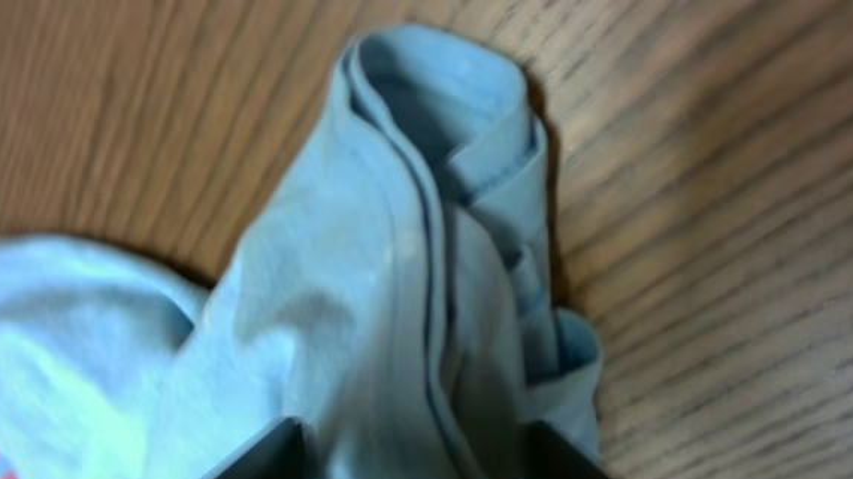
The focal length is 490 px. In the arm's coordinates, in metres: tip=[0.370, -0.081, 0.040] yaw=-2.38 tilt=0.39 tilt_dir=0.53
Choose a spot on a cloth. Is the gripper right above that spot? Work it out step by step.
Cloth: at (378, 329)
Where the gripper would land: (411, 444)
Gap right in the image ≈ -0.008 m
Gap up in the image ≈ 0.022 m
Image right, in the arm's axes = (cos(yaw), sin(yaw)) = (cos(-2.38), sin(-2.38)) = (-0.724, -0.690)
Image up, in the arm's axes = (-sin(yaw), cos(yaw)) = (0.690, -0.724)
Move = gap right × image right + gap up × image up = -0.008 × (-0.724, -0.690) + 0.022 × (0.690, -0.724) = (0.021, -0.010) m
Target = tip + move = (0.370, -0.081) + (0.021, -0.010) = (0.391, -0.091) m
Length of the move = √(0.021² + (-0.010)²) = 0.023 m
Lined up (within 0.02 m)? 0.023 ≥ 0.02, so no
